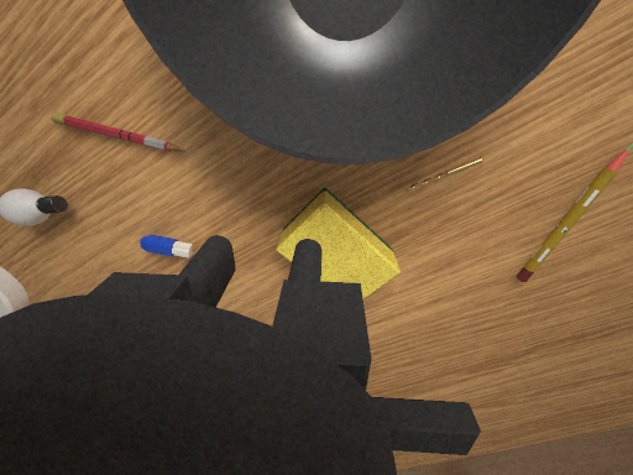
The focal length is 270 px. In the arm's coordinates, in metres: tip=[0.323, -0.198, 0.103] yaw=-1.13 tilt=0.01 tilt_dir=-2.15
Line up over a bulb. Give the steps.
Bulb: at (30, 207)
Going straight down, the gripper lands at: (298, 169)
Error right in the picture ~ -0.214 m
Error up in the picture ~ -0.029 m
Picture right, in the arm's axes = (cos(yaw), sin(yaw)) = (cos(-1.13), sin(-1.13)) = (0.427, -0.904)
Picture up, in the arm's axes = (-sin(yaw), cos(yaw)) = (0.904, 0.427)
Move = error right * picture right + error up * picture up = -0.214 * (0.427, -0.904) + (-0.029) * (0.904, 0.427) = (-0.118, 0.181) m
New position = tip + move = (0.323, -0.198) + (-0.118, 0.181) = (0.205, -0.017) m
Length of the move = sqrt((-0.118)**2 + 0.181**2) = 0.216 m
Lined up before moving (within 0.02 m)? 0.216 >= 0.02, so no
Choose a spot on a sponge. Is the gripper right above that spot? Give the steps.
Sponge: at (341, 244)
Going straight down, the gripper lands at: (298, 169)
Error right in the picture ~ 0.037 m
Error up in the picture ~ -0.046 m
Picture right, in the arm's axes = (cos(yaw), sin(yaw)) = (cos(-1.13), sin(-1.13)) = (0.427, -0.904)
Picture up, in the arm's axes = (-sin(yaw), cos(yaw)) = (0.904, 0.427)
Move = error right * picture right + error up * picture up = 0.037 * (0.427, -0.904) + (-0.046) * (0.904, 0.427) = (-0.026, -0.053) m
New position = tip + move = (0.323, -0.198) + (-0.026, -0.053) = (0.297, -0.251) m
Length of the move = sqrt((-0.026)**2 + (-0.053)**2) = 0.059 m
Lined up (within 0.02 m)? 0.059 >= 0.02, so no
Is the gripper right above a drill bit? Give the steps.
Drill bit: at (448, 173)
Going straight down, the gripper lands at: (298, 169)
Error right in the picture ~ 0.117 m
Error up in the picture ~ 0.001 m
Picture right, in the arm's axes = (cos(yaw), sin(yaw)) = (cos(-1.13), sin(-1.13)) = (0.427, -0.904)
Picture up, in the arm's axes = (-sin(yaw), cos(yaw)) = (0.904, 0.427)
Move = error right * picture right + error up * picture up = 0.117 * (0.427, -0.904) + 0.001 * (0.904, 0.427) = (0.051, -0.105) m
New position = tip + move = (0.323, -0.198) + (0.051, -0.105) = (0.374, -0.303) m
Length of the move = sqrt(0.051**2 + (-0.105)**2) = 0.117 m
Lined up (within 0.02 m)? 0.117 >= 0.02, so no
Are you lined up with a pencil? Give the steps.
Pencil: at (114, 132)
Going straight down, the gripper lands at: (298, 169)
Error right in the picture ~ -0.137 m
Error up in the picture ~ 0.026 m
Picture right, in the arm's axes = (cos(yaw), sin(yaw)) = (cos(-1.13), sin(-1.13)) = (0.427, -0.904)
Picture up, in the arm's axes = (-sin(yaw), cos(yaw)) = (0.904, 0.427)
Move = error right * picture right + error up * picture up = -0.137 * (0.427, -0.904) + 0.026 * (0.904, 0.427) = (-0.035, 0.135) m
New position = tip + move = (0.323, -0.198) + (-0.035, 0.135) = (0.288, -0.063) m
Length of the move = sqrt((-0.035)**2 + 0.135**2) = 0.139 m
Lined up (within 0.02 m)? 0.139 >= 0.02, so no
